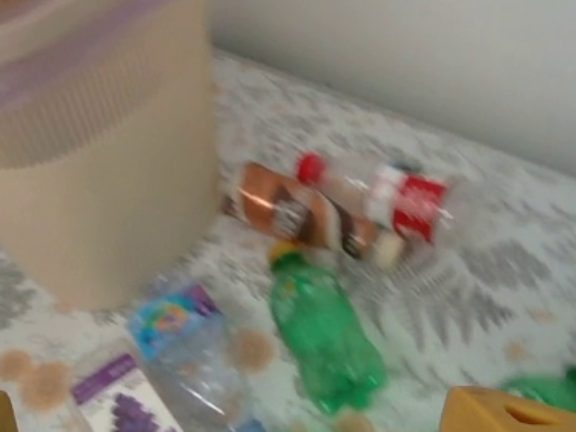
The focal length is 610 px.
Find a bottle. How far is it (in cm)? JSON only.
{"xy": [340, 365], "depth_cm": 42.9}
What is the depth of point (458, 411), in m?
0.088
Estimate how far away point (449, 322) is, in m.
0.504
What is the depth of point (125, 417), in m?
0.441
